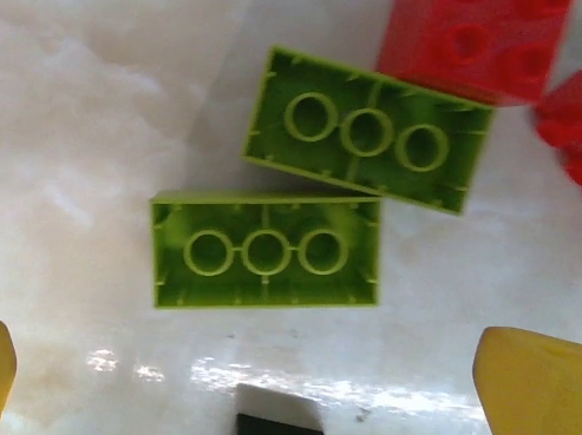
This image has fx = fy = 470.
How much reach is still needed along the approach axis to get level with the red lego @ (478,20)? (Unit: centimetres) Close to 4.3 cm.
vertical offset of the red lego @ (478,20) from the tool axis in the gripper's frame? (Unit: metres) Shift 0.058 m up.
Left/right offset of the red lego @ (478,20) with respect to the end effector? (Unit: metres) It comes to 0.054 m to the right.
